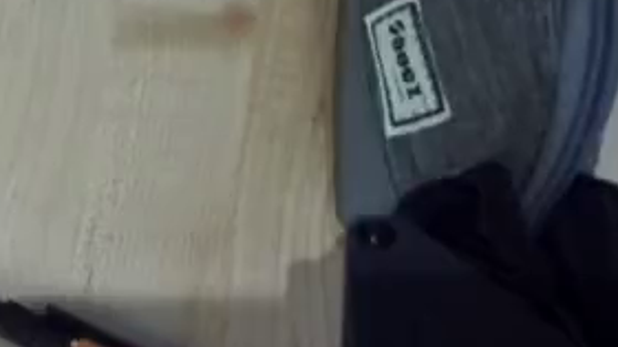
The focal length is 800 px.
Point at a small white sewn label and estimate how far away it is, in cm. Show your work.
Pixel: (411, 91)
Endpoints: (385, 5), (419, 128)
Apparent span = √((419 − 385)² + (128 − 5)²) = 128 px
Actual span ≈ 3.7 cm
Depth = focal length × actual span / apparent span = 800 × 3.7 / 128 = 23.1 cm
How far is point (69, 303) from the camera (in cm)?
23.4
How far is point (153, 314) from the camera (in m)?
0.236
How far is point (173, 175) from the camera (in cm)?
25.0
